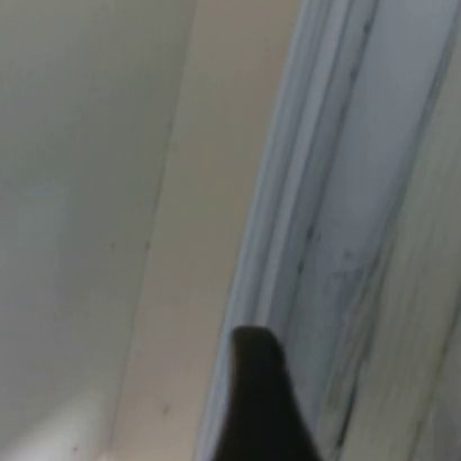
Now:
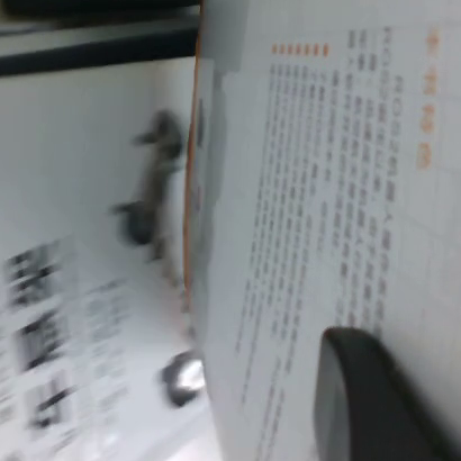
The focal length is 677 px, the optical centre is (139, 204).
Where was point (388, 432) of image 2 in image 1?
on the gripper
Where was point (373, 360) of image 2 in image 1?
on the gripper
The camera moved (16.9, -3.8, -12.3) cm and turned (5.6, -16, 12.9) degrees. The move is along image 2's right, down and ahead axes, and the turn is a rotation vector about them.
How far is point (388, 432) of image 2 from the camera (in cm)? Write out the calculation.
Match in image 1: it moves with the camera, so can't triangulate
Depth by eye: about 8.0 cm
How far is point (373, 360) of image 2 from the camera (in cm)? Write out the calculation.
Match in image 1: it moves with the camera, so can't triangulate
Depth by eye: about 9.7 cm
